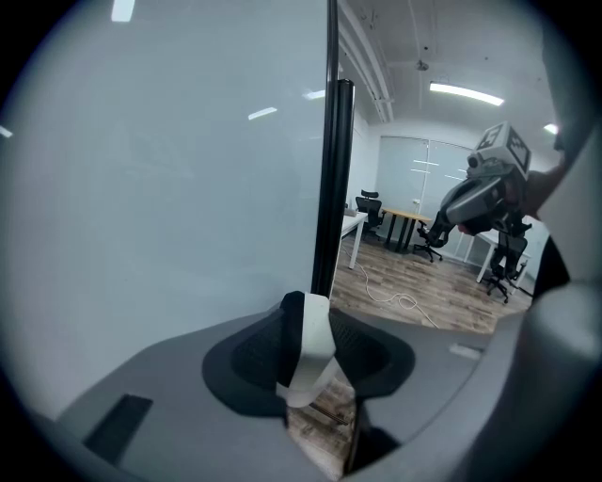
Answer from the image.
Ranking the eraser near x=310, y=345 and the point at x=390, y=125 by depth, the farther comes out as the point at x=390, y=125.
Ranking the point at x=330, y=183 and the point at x=351, y=263 by depth, the farther comes out as the point at x=351, y=263.
Ranking the point at x=379, y=210 and the point at x=273, y=200 by depth, the farther comes out as the point at x=379, y=210.
Ranking the point at x=416, y=143 and the point at x=321, y=206 by depth, the farther comes out as the point at x=416, y=143.
